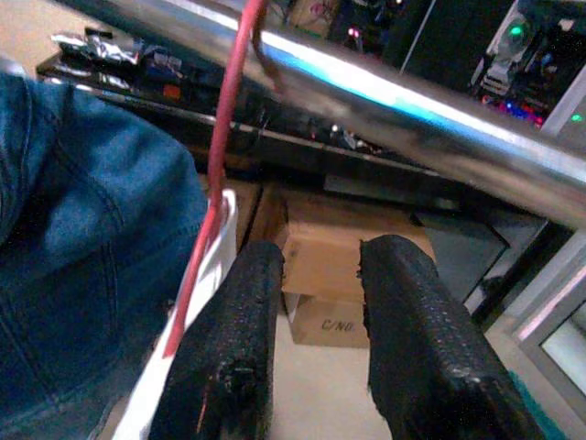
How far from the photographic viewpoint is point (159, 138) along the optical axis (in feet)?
0.871

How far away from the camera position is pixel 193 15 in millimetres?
107

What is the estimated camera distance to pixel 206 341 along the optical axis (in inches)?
2.49

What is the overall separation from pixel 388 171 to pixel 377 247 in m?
0.757

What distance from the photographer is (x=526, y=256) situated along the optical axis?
1.118m

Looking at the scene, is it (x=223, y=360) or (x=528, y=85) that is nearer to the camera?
(x=223, y=360)

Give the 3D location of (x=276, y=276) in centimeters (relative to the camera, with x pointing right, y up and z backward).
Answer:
(-0.3, -1.3, -8.4)

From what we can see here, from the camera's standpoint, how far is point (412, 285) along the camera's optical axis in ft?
0.241

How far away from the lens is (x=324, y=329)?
1112 mm

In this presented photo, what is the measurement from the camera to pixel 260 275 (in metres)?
0.078

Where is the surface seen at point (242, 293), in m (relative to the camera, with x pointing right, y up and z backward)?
(-0.009, -0.015, -0.071)

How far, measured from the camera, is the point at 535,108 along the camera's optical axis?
1.025 m

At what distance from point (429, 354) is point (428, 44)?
80.1 centimetres

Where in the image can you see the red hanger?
[221,156]

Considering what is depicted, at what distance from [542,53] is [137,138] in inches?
45.72

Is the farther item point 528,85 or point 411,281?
point 528,85

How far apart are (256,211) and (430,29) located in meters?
0.682

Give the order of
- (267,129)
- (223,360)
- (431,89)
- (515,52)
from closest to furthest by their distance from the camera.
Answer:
(223,360) → (431,89) → (267,129) → (515,52)
